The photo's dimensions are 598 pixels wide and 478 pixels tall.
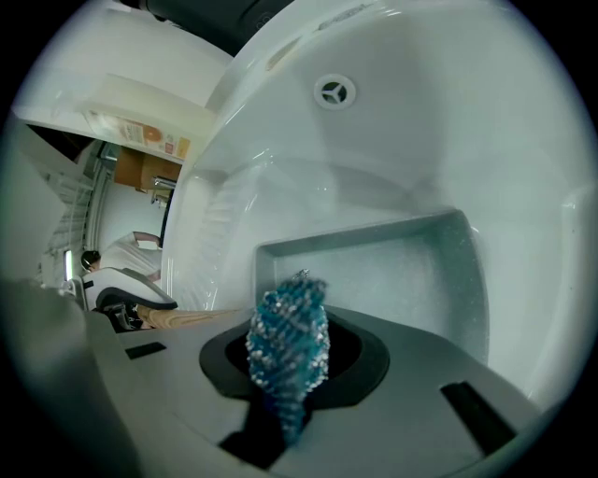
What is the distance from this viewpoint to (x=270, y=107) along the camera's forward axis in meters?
0.089

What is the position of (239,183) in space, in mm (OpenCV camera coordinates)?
(-81, -73, 178)

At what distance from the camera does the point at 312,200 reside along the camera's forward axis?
0.544ft

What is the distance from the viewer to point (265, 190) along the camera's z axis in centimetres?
15.6

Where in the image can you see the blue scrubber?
(288, 337)

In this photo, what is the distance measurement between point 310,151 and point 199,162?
207 millimetres

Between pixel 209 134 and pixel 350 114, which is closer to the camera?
pixel 350 114

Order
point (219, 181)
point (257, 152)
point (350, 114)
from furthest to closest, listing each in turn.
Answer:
1. point (219, 181)
2. point (257, 152)
3. point (350, 114)

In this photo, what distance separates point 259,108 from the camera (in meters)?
0.091

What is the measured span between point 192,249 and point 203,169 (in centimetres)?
15.3

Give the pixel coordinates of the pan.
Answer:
[402, 270]

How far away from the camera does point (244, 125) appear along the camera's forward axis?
0.368 feet

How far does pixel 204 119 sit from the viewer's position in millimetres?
159

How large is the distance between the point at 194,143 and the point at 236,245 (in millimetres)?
179

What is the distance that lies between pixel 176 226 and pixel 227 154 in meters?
0.192

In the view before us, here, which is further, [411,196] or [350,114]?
[411,196]

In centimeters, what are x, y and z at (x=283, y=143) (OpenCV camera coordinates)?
(-1.5, -9.4, 12.7)

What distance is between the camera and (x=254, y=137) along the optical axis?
12.7 cm

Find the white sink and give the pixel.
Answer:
(402,131)

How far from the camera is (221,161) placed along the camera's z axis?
0.187 metres
